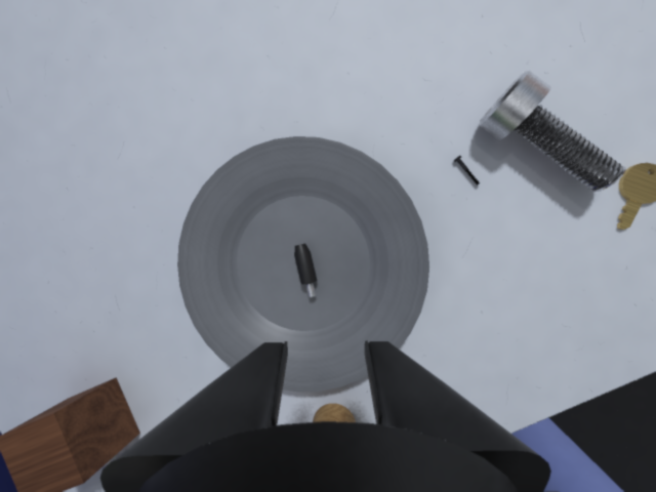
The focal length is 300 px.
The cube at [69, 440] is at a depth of 20.2cm.
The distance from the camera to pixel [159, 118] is 23.8cm.
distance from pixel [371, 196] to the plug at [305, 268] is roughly 6.9cm
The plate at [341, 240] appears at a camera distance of 22.1cm.
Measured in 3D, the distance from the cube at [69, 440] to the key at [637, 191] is 41.7cm.
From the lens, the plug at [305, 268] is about 21.2cm away.
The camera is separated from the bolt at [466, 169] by 20.8cm.
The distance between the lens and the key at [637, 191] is 19.7cm.
